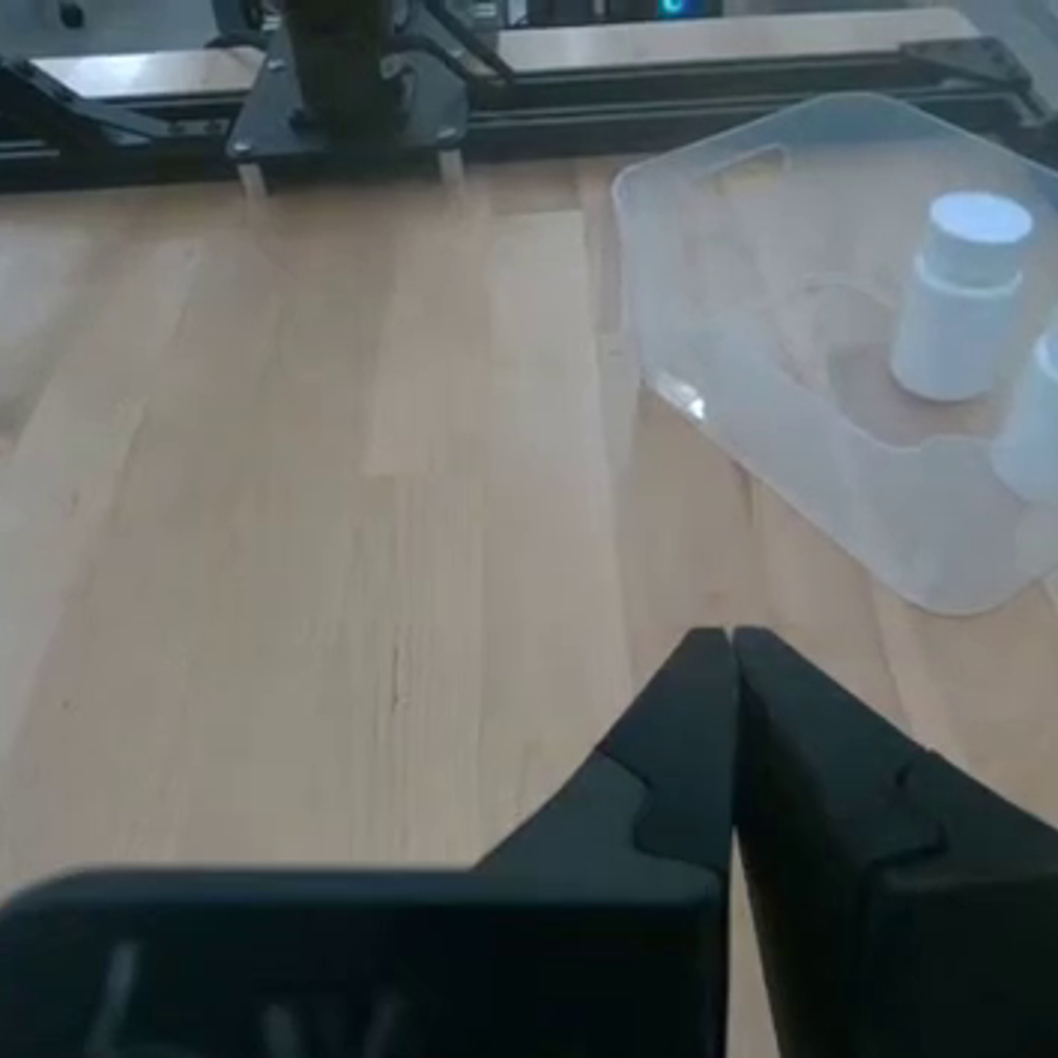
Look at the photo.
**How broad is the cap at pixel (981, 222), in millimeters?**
Around 33 mm across.

